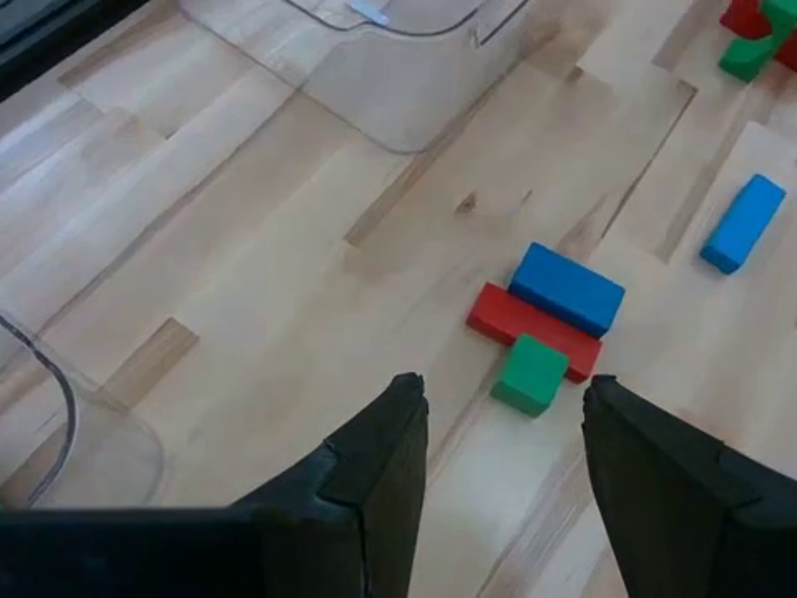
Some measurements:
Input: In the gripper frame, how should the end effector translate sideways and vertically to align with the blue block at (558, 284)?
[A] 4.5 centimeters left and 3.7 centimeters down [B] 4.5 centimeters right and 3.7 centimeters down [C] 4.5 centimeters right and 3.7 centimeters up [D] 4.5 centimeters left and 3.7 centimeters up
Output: B
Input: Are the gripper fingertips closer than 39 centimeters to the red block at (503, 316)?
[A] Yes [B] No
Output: A
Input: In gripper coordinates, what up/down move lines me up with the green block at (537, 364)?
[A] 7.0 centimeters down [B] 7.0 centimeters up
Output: A
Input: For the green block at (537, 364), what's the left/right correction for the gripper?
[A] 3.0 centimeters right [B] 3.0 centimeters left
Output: A
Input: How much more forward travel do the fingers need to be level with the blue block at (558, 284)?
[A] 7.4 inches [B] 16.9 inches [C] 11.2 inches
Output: A
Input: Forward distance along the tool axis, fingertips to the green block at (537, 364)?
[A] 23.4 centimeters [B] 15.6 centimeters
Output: B
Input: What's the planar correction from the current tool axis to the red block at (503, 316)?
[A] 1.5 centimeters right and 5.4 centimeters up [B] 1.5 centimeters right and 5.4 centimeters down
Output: B
